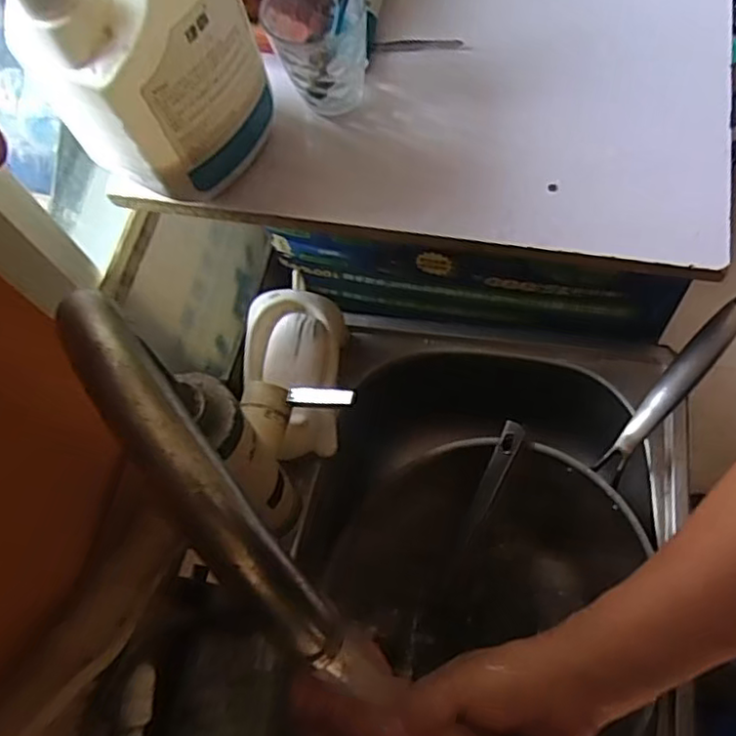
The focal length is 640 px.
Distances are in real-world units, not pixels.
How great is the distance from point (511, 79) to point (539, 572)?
1.592 ft

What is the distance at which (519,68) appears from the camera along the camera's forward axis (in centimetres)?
57.0

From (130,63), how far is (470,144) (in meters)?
0.261

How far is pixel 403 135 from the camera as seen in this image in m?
0.555

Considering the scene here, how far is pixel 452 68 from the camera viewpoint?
0.575m

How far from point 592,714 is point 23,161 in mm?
943

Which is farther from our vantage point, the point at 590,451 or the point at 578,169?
the point at 590,451

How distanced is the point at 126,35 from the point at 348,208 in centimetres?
18.3

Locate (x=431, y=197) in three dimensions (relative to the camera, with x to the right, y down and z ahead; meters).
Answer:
(0.053, -0.135, 0.520)

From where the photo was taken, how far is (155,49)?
0.420 meters

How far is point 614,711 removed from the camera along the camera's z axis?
1.143 ft

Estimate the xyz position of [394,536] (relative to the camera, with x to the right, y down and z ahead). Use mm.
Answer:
(31, 183, 687)

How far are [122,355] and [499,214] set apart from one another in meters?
0.363

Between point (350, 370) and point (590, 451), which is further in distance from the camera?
point (350, 370)

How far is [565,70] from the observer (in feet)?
1.859

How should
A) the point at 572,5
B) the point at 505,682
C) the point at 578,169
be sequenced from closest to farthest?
1. the point at 505,682
2. the point at 578,169
3. the point at 572,5

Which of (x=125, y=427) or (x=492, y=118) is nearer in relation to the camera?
(x=125, y=427)

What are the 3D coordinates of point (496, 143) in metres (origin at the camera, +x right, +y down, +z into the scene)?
(0.111, -0.190, 0.547)

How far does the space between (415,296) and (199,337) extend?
25.9cm

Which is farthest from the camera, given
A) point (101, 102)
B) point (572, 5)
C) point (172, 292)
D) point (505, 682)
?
point (172, 292)

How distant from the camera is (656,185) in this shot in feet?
1.640

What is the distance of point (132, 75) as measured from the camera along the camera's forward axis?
0.423 m

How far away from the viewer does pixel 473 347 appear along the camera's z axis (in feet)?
2.183
